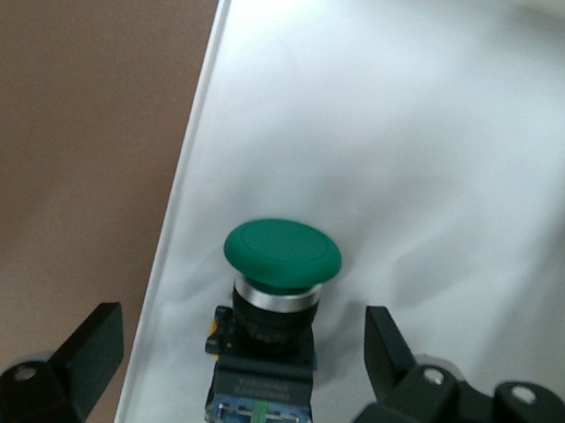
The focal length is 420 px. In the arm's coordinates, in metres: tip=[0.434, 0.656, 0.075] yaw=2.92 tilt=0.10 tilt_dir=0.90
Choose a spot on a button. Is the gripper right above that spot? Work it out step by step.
Button: at (280, 276)
Spot straight below the gripper: (253, 282)
Offset right in the picture ≈ 0.013 m
Offset up in the picture ≈ 0.003 m
Picture right, in the arm's axes = (cos(yaw), sin(yaw)) = (cos(2.92), sin(2.92)) = (-0.976, 0.220)
Picture up, in the arm's axes = (-sin(yaw), cos(yaw)) = (-0.220, -0.976)
Move = offset right × picture right + offset up × picture up = 0.013 × (-0.976, 0.220) + 0.003 × (-0.220, -0.976) = (-0.013, 0.000) m
Goal = tip + move = (0.434, 0.656) + (-0.013, 0.000) = (0.421, 0.656) m
Distance to move = √((-0.013)² + 0.000²) = 0.013 m
Lined up (within 0.02 m)? 0.013 < 0.02, so yes
